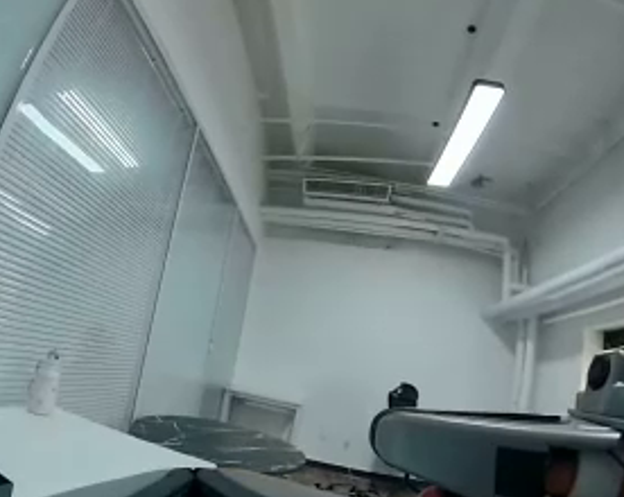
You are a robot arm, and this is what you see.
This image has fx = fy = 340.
Q: Let me know the depth of the surface at (184, 450). I need it in meters. Digits only.
A: 1.11
Q: Tell me the distance from the camera to the surface at (267, 260). I need it in meters. Digits only.
A: 4.16
Q: How far is the surface at (331, 468) to the surface at (475, 249) (meters)? Digits only.
A: 2.95
Q: Nearer to camera: the surface at (475, 249), or the surface at (331, 468)?
A: surface at (331, 468)
Q: Need depth of the surface at (500, 245) from the camera. I need it in meters. Digits only.
A: 3.93
Q: Could you estimate how far the surface at (376, 482) is from the camera (meters)? Digits only.
A: 3.24
Q: If I'm looking through this camera, how far away is the surface at (245, 190) (meters)? Digits only.
A: 3.16
Q: Based on this photo, what's the distance between the surface at (267, 260) and the surface at (184, 450) (meters)? Digits only.
A: 3.12
